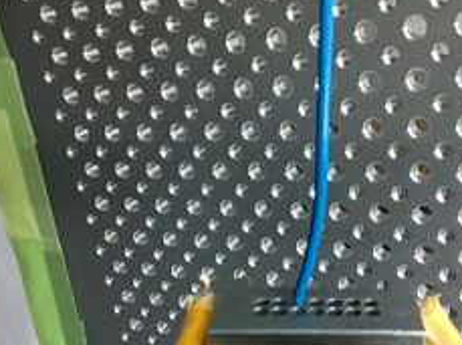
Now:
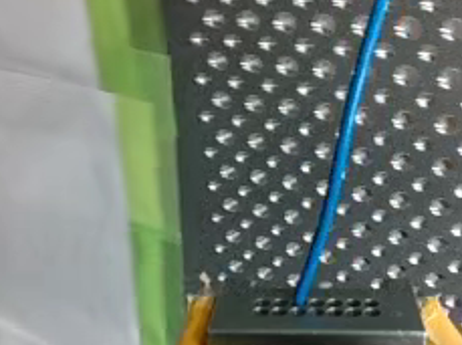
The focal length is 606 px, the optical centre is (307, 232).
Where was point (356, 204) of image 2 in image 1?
[215, 182]
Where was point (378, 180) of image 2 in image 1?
[230, 153]
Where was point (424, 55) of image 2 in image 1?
[244, 18]
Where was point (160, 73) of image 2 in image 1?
[9, 79]
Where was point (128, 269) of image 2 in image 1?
[19, 288]
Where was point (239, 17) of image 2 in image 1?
[67, 8]
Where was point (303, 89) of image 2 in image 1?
[142, 72]
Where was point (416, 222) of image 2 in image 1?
[274, 191]
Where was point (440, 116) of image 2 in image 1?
[271, 77]
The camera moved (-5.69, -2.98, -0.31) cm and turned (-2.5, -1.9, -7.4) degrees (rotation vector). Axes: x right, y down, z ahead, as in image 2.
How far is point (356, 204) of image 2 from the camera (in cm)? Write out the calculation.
Match in image 1: (215, 182)
Lens distortion: small
Without the rotation = (215, 182) rotated by (2.5, 1.9, 7.4) degrees = (244, 145)
Parallax in x = 244 − 356 = -112 px
Pixels from centre = 244 − 307 = -63 px
Depth = (focal length × move right − pixels from centre × move ahead) / parallax = (606 × (-5.69) − (-63) × (-0.31)) / (-112) = (-3448.14 − 19.53) / (-112) = -3467.67 / (-112) = 31.0 cm
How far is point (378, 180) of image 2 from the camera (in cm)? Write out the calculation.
Match in image 1: (230, 153)
Lens distortion: small
Without the rotation = (230, 153) rotated by (2.5, 1.9, 7.4) degrees = (262, 118)
Parallax in x = 262 − 378 = -116 px
Pixels from centre = 262 − 307 = -45 px
Depth = (focal length × move right − pixels from centre × move ahead) / parallax = (606 × (-5.69) − (-45) × (-0.31)) / (-116) = (-3448.14 − 13.95) / (-116) = -3462.09 / (-116) = 29.8 cm
